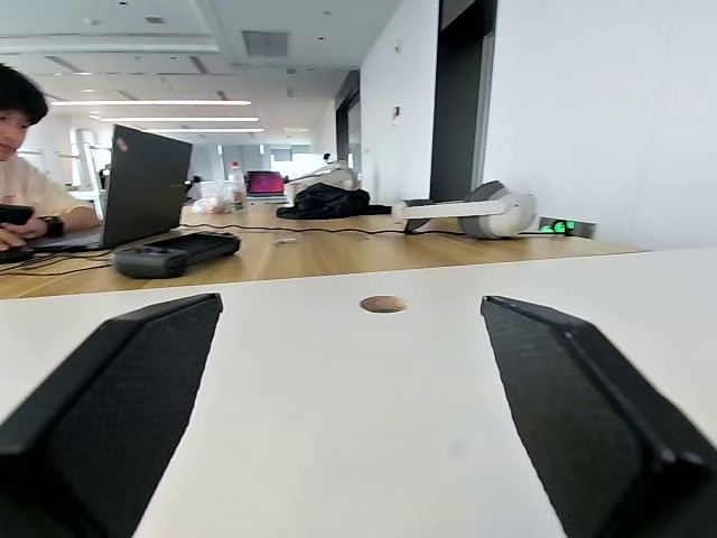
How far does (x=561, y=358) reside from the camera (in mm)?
63

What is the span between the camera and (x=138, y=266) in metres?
0.447

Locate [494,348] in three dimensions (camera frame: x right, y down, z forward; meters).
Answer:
(0.036, 0.016, 0.092)

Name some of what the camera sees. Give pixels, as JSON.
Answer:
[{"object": "wooden desk", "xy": [337, 251]}]

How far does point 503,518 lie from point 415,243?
1.819 feet

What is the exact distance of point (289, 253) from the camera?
23.40 inches

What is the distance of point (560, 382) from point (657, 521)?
2.3 centimetres

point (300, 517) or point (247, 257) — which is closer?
point (300, 517)

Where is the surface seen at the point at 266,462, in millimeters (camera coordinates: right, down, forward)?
(-43, 80, 155)

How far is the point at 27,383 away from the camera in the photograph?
216 millimetres

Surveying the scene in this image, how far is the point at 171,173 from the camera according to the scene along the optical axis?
2.765ft

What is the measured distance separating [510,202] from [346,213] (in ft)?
2.147

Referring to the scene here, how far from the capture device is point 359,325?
290 mm

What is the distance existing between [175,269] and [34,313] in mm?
154

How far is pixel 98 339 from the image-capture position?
6.1cm

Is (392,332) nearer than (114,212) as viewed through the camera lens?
Yes

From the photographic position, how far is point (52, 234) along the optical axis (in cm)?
81.4
